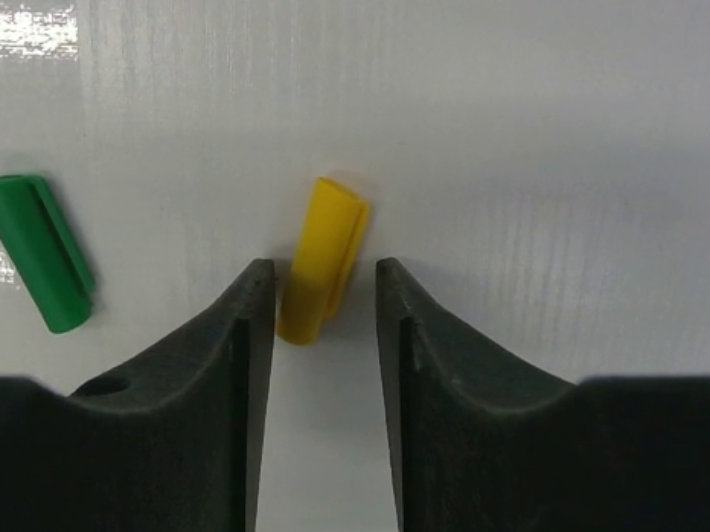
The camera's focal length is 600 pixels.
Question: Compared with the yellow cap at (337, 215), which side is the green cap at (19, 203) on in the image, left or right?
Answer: Left.

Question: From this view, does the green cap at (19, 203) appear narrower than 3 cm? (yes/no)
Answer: Yes.

